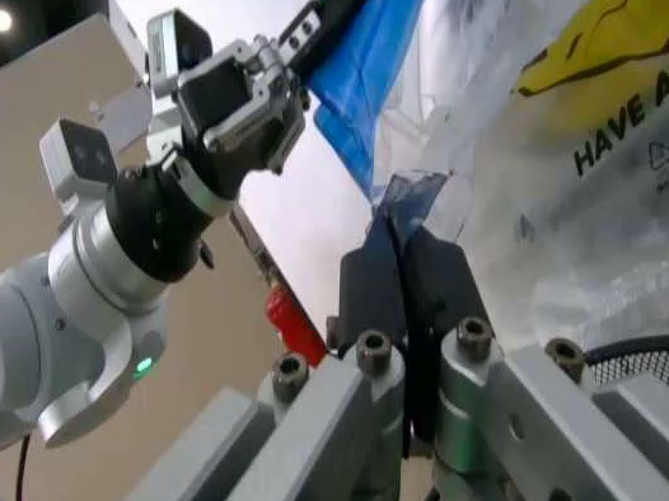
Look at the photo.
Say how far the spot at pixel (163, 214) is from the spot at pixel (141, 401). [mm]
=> approx. 1938 mm
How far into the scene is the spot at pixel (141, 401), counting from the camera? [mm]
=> approx. 1957 mm
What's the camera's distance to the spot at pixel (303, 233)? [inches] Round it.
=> approx. 33 in
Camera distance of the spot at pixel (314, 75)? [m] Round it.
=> approx. 0.25 m
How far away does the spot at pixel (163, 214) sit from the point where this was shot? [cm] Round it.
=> approx. 27 cm
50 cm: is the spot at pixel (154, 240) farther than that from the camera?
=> no
